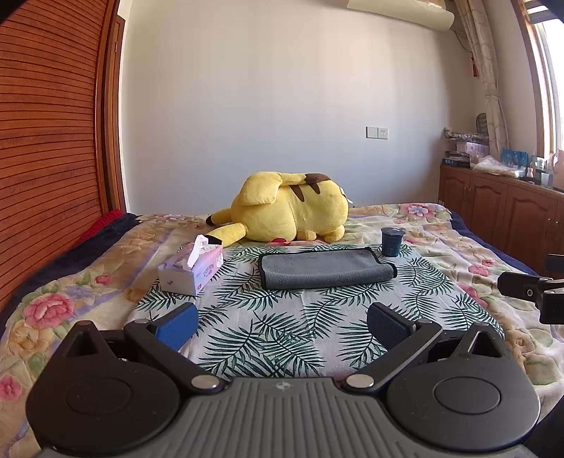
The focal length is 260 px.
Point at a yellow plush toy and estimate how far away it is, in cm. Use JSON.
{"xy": [287, 211], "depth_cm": 79.9}
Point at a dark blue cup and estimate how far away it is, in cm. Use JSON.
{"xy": [391, 241], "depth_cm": 63.8}
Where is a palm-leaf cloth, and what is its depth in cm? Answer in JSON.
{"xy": [282, 317], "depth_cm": 42.1}
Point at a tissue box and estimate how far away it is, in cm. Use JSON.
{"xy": [196, 269], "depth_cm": 47.7}
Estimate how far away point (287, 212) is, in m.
0.799
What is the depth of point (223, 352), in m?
0.340
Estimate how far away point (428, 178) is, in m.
1.772
